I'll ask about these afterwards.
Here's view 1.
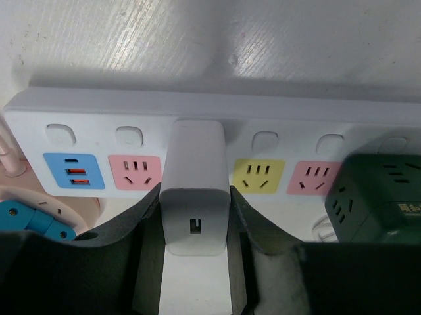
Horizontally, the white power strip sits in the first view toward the right.
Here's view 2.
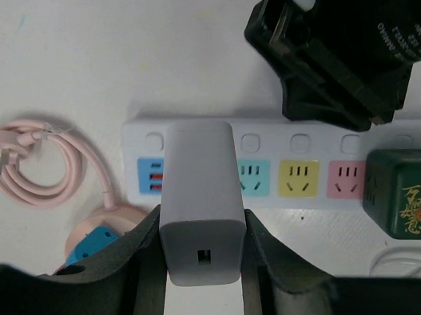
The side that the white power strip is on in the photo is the right.
